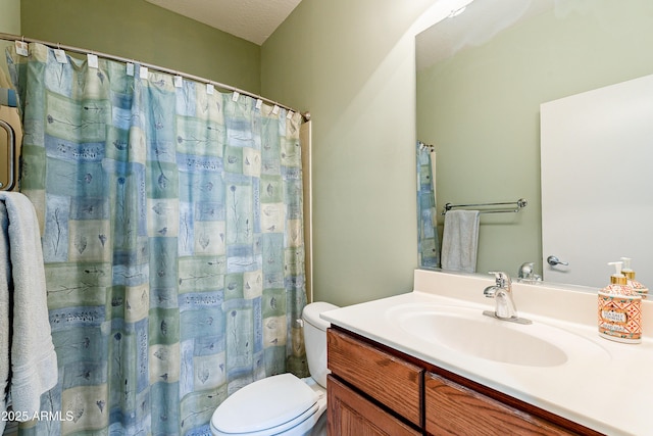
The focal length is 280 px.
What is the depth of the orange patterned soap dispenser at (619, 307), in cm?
69.3
